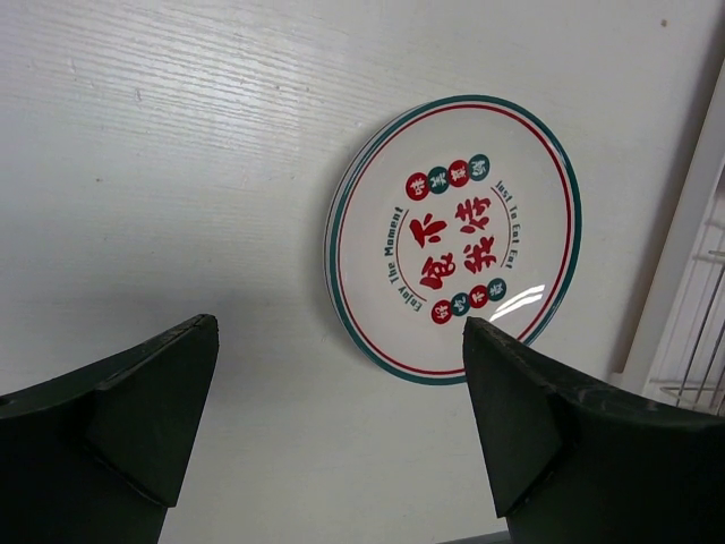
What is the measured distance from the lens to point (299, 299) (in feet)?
1.006

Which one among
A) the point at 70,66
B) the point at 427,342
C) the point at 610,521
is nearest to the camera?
the point at 610,521

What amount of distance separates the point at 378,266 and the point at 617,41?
268 mm

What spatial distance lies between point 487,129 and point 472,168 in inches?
1.04

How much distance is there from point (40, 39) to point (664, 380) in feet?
1.889

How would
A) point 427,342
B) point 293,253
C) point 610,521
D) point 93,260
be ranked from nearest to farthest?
point 610,521 < point 93,260 < point 293,253 < point 427,342

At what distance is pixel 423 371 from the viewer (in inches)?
12.41

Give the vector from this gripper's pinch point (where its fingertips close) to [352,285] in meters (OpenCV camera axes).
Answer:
(0.005, -0.011, 0.137)

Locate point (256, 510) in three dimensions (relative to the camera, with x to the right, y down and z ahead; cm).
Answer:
(-7.4, 17.7, 33.5)

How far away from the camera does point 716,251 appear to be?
43.0 centimetres

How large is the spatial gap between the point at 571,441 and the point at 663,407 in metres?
0.017

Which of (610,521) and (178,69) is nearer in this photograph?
(610,521)

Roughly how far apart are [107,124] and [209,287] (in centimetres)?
10.9

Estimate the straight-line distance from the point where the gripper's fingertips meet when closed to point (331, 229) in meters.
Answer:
0.126

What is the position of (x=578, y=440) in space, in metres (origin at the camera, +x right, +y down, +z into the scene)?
(0.036, 0.027, 0.072)

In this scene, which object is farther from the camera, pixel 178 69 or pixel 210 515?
pixel 210 515

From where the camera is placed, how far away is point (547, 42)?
1.070 feet

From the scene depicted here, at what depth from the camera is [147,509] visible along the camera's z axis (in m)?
0.102

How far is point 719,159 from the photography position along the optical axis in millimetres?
367

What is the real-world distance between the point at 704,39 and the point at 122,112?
1.514ft

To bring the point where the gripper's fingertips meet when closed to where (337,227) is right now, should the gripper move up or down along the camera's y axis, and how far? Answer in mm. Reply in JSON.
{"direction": "up", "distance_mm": 46}

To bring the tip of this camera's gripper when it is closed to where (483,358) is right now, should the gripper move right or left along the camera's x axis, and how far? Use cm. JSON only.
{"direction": "right", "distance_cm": 4.2}

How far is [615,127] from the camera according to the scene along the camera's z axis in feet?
1.204

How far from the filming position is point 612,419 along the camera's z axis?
0.208 feet

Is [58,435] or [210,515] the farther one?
[210,515]

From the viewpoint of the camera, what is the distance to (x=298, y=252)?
0.979 ft

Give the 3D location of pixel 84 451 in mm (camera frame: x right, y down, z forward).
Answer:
(-48, 31, 79)
